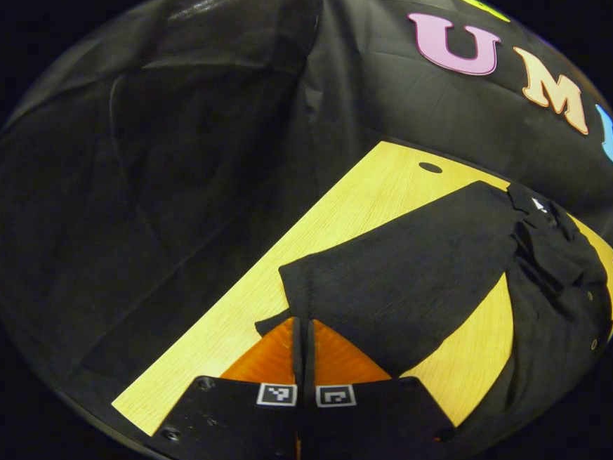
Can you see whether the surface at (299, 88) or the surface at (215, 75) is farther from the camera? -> The surface at (299, 88).
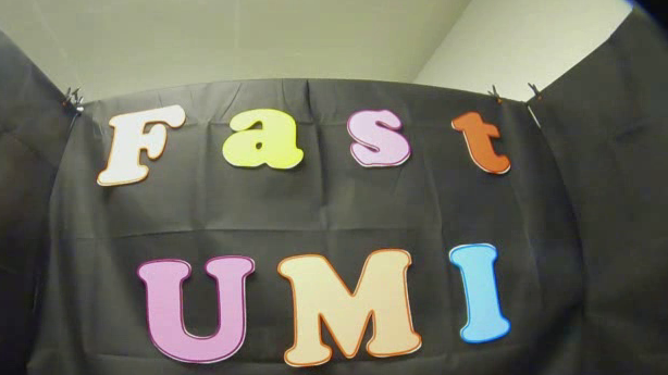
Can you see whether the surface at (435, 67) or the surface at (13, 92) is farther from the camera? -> The surface at (435, 67).
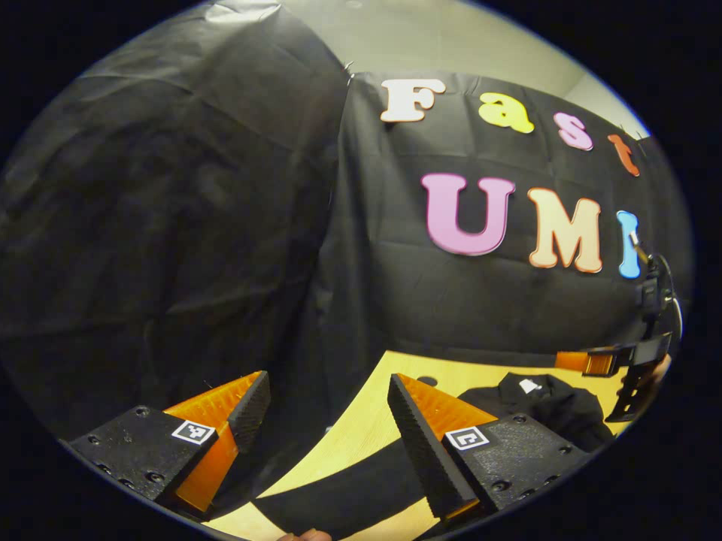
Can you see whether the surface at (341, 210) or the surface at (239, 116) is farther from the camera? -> The surface at (341, 210).
